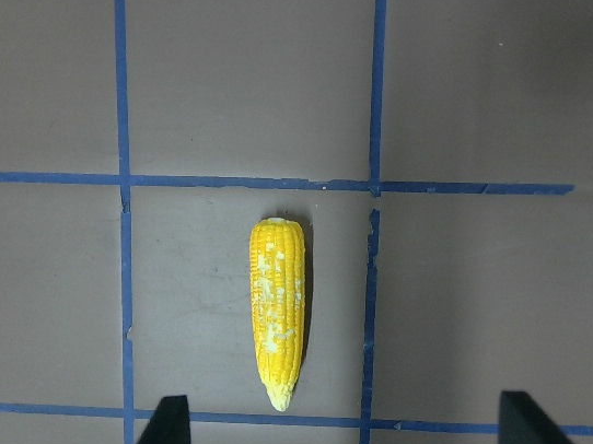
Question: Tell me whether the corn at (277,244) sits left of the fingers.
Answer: Yes

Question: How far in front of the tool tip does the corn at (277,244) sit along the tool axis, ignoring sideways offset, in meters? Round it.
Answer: 0.34

